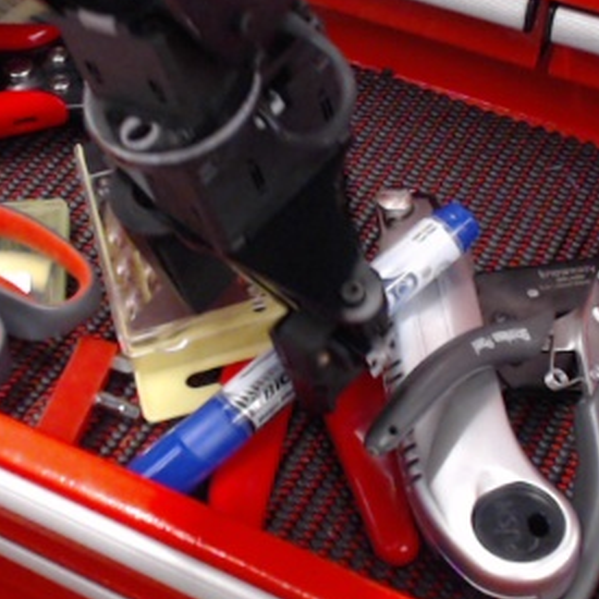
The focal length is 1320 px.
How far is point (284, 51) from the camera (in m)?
0.288
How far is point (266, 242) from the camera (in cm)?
31.5
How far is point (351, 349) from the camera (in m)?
0.317
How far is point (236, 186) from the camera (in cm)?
30.1
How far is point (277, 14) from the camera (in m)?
0.271
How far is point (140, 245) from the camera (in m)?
0.368
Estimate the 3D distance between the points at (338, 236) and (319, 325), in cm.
2.2
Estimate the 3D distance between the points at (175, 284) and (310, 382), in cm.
7.2
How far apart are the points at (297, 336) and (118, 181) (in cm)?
6.9
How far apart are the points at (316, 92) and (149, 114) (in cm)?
4.5
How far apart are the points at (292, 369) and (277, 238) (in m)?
0.038
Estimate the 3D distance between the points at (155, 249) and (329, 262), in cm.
7.6
